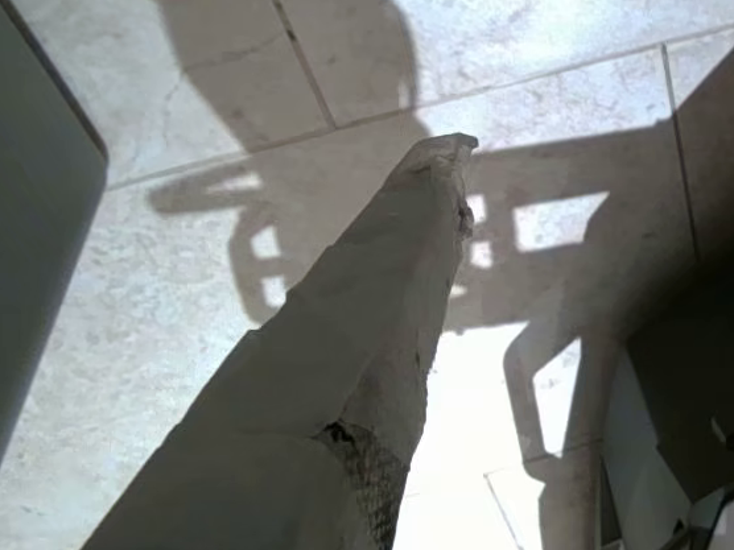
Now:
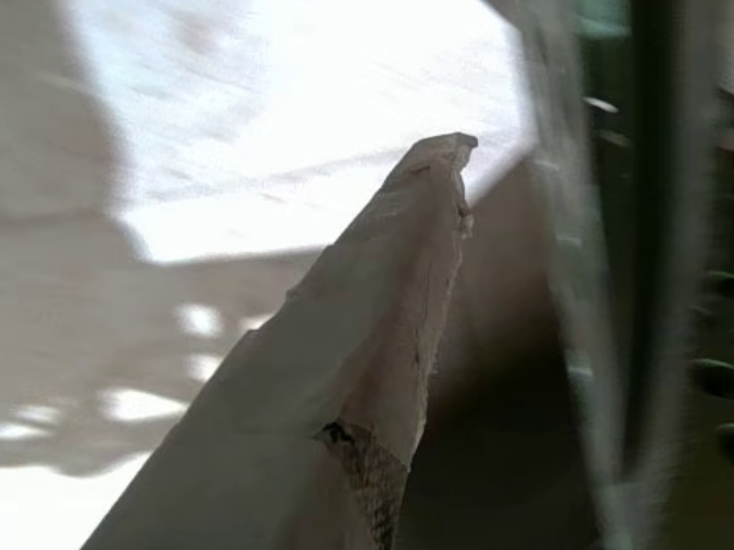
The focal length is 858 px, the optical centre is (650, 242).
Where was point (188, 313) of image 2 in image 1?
[469, 201]
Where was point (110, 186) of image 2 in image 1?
[414, 90]
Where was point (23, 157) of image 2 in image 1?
[347, 68]
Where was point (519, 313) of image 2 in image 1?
out of view
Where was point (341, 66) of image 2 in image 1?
out of view
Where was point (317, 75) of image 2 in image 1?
out of view
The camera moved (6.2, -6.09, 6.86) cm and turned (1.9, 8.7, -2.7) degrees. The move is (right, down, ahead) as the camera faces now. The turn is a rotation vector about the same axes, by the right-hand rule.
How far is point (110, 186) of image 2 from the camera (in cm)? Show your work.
Same point in image 1: (414, 90)
Lens distortion: small
With the camera's turn undone = (414, 90) rotated by (-1.9, -8.7, 2.7) degrees = (276, 97)
Shift in x = 276 − 110 = 166 px
Pixels from centre = 276 − 650 = -374 px
Depth = (focal length × move right − pixels from centre × move ahead) / shift = (858 × 6.2 − (-374) × 6.86) / 166 = (5319.6 − (-2565.64)) / 166 = 7885.24 / 166 = 47.5 cm
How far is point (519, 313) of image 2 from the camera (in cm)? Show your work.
Same point in image 1: out of view, so can't triangulate
Estimated depth ≈ 58.6 cm
